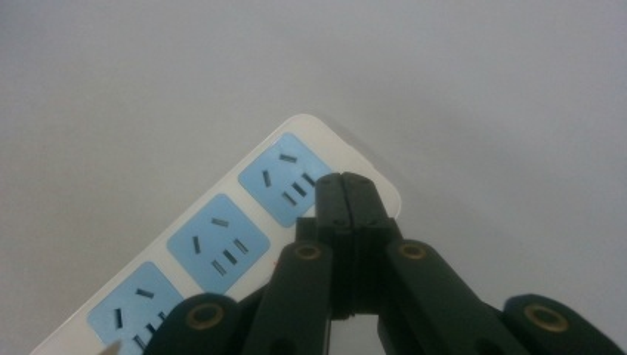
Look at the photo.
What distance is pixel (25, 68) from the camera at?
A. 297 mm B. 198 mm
B

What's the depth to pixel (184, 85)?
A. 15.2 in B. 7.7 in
B

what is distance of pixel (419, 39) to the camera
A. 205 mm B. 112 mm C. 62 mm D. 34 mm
A

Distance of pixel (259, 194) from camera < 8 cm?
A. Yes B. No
B

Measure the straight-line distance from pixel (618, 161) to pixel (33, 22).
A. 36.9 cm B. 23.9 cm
A

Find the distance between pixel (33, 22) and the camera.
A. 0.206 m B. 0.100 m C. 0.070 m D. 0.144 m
A

